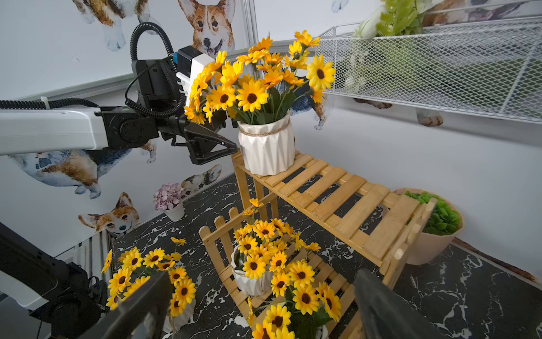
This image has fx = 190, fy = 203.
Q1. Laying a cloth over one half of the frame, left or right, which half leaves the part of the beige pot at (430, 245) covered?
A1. right

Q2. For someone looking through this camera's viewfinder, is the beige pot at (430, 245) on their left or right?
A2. right

